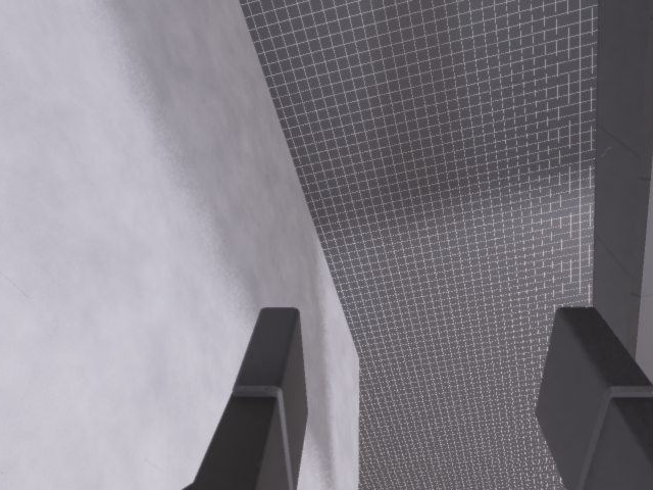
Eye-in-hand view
Please identify which of the surface at column 497, row 292 and the surface at column 323, row 322 is nearest the camera.
=> The surface at column 323, row 322
Please identify which of the surface at column 633, row 364 and the surface at column 468, row 426 is nearest the camera.
=> The surface at column 633, row 364
Please identify which of the surface at column 521, row 59 and the surface at column 103, row 485 is nearest the camera.
=> The surface at column 103, row 485
More than 80 centimetres between the camera and the surface at column 373, row 310? (Y/N)
=> Y
Can you measure the surface at column 323, row 322 to the surface at column 103, row 485?
=> About 62.3 centimetres
